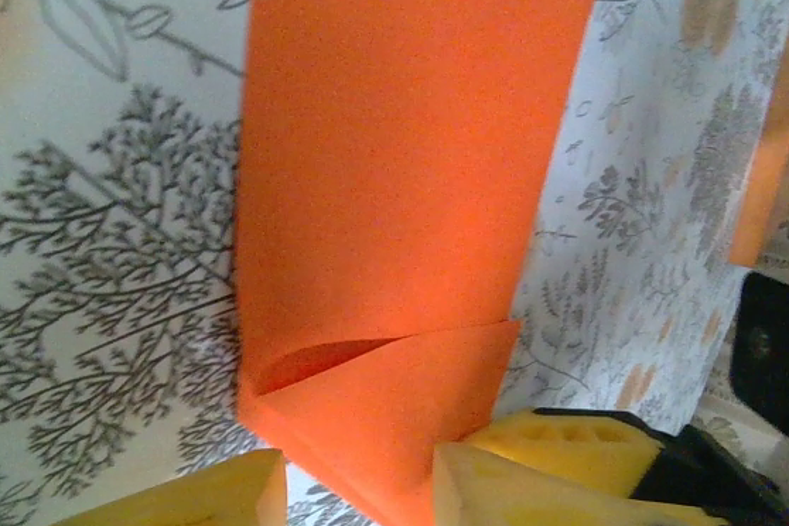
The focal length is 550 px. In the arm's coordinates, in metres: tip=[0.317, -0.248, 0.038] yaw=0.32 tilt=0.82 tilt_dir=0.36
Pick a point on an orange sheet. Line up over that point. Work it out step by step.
Orange sheet: at (412, 57)
Where the gripper would land: (281, 419)
Offset right in the picture ≈ 0.035 m
Offset up in the picture ≈ 0.063 m
Picture right, in the arm's axes = (cos(yaw), sin(yaw)) = (cos(0.32), sin(0.32)) = (0.949, 0.315)
Picture up, in the arm's axes = (-sin(yaw), cos(yaw)) = (-0.315, 0.949)
Move = offset right × picture right + offset up × picture up = 0.035 × (0.949, 0.315) + 0.063 × (-0.315, 0.949) = (0.013, 0.071) m
New position = tip + move = (0.317, -0.248) + (0.013, 0.071) = (0.330, -0.177) m
Distance to move = √(0.013² + 0.071²) = 0.072 m
Lined up before the move (within 0.02 m)? 0.072 ≥ 0.02, so no
